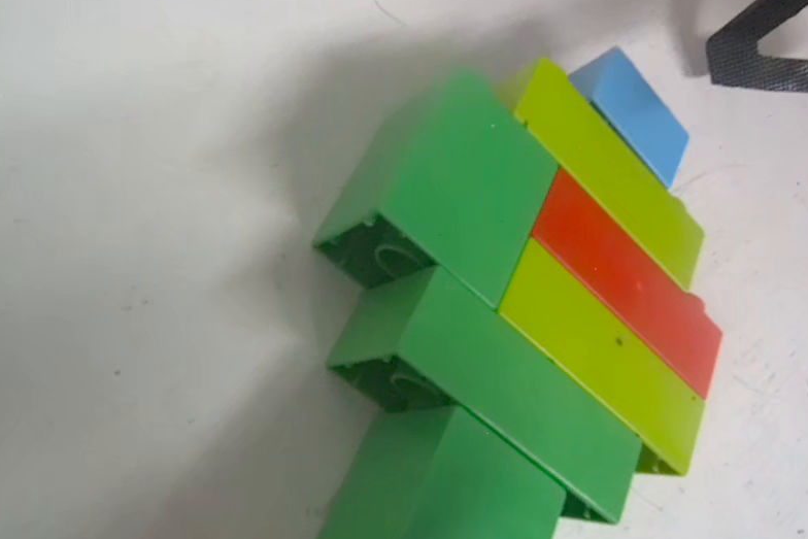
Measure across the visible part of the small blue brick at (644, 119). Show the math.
Real size: about 3.5 cm
Opposite edges: (591, 61), (681, 160)
Size in pixels = sqrt((681 - 591)^2 + (160 - 61)^2) = 134 px
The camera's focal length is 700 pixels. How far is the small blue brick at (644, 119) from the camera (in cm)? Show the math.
Distance = focal length * real size / size in pixels = 700 * 3.5 / 134 = 18.3 cm
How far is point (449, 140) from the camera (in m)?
0.141
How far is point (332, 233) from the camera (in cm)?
14.7
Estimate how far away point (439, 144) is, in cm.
14.0
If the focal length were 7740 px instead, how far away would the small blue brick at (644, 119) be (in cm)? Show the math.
Distance = focal length * real size / size in pixels = 7740 * 3.5 / 134 = 202.2 cm
